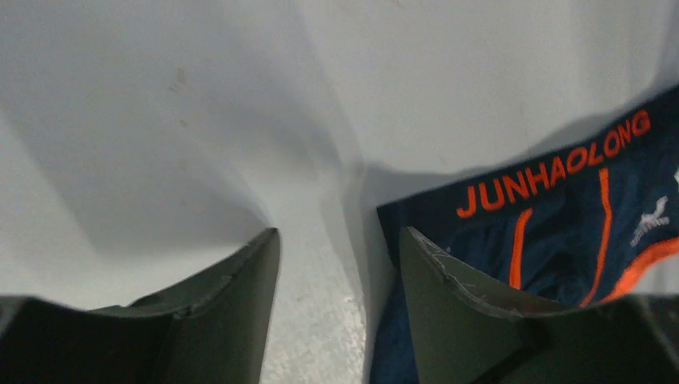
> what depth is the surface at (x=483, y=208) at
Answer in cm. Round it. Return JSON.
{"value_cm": 21}
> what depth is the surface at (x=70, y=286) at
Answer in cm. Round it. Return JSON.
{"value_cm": 12}
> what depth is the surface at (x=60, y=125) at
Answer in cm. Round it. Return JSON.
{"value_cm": 11}
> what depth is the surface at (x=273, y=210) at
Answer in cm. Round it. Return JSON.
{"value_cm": 15}
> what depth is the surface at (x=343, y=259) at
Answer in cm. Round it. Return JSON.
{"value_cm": 18}
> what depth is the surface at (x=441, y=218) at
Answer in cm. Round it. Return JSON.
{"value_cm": 19}
